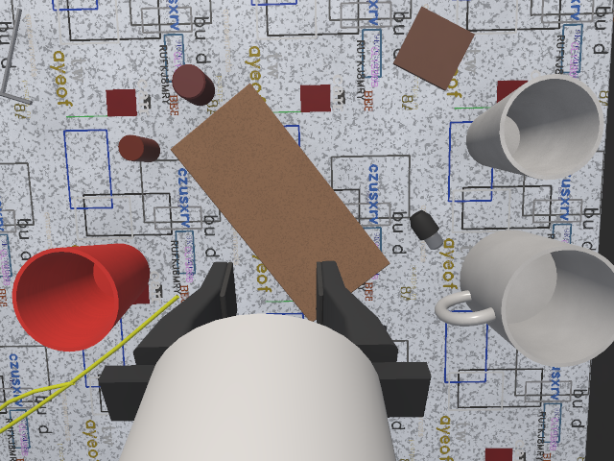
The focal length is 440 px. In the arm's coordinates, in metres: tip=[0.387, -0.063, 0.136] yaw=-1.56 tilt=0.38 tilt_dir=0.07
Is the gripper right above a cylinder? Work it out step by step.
Cylinder: pixel (193, 84)
Where the gripper would land: (296, 223)
Offset right in the picture ≈ -0.080 m
Offset up in the picture ≈ 0.113 m
Picture right, in the arm's axes = (cos(yaw), sin(yaw)) = (cos(-1.56), sin(-1.56)) = (0.011, -1.000)
Picture up, in the arm's axes = (-sin(yaw), cos(yaw)) = (1.000, 0.011)
Move = offset right × picture right + offset up × picture up = -0.080 × (0.011, -1.000) + 0.113 × (1.000, 0.011) = (0.112, 0.081) m
Target = tip + move = (0.387, -0.063) + (0.112, 0.081) = (0.499, 0.018) m
Length of the move = √(0.112² + 0.081²) = 0.138 m
Lined up (within 0.02 m)? 0.138 ≥ 0.02, so no
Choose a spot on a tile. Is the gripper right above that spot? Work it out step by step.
Tile: pixel (434, 48)
Where the gripper would land: (296, 223)
Offset right in the picture ≈ 0.120 m
Offset up in the picture ≈ 0.147 m
Picture right, in the arm's axes = (cos(yaw), sin(yaw)) = (cos(-1.56), sin(-1.56)) = (0.011, -1.000)
Picture up, in the arm's axes = (-sin(yaw), cos(yaw)) = (1.000, 0.011)
Move = offset right × picture right + offset up × picture up = 0.120 × (0.011, -1.000) + 0.147 × (1.000, 0.011) = (0.148, -0.118) m
Target = tip + move = (0.387, -0.063) + (0.148, -0.118) = (0.535, -0.181) m
Length of the move = √(0.148² + (-0.118)²) = 0.189 m
Lined up (within 0.02 m)? 0.189 ≥ 0.02, so no
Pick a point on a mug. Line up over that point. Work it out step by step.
Mug: pixel (540, 299)
Where the gripper would land: (296, 223)
Offset right in the picture ≈ 0.222 m
Offset up in the picture ≈ -0.073 m
Picture right, in the arm's axes = (cos(yaw), sin(yaw)) = (cos(-1.56), sin(-1.56)) = (0.011, -1.000)
Picture up, in the arm's axes = (-sin(yaw), cos(yaw)) = (1.000, 0.011)
Move = offset right × picture right + offset up × picture up = 0.222 × (0.011, -1.000) + (-0.073) × (1.000, 0.011) = (-0.071, -0.223) m
Target = tip + move = (0.387, -0.063) + (-0.071, -0.223) = (0.316, -0.286) m
Length of the move = √((-0.071)² + (-0.223)²) = 0.234 m
Lined up before moving (within 0.02 m)? 0.234 ≥ 0.02, so no
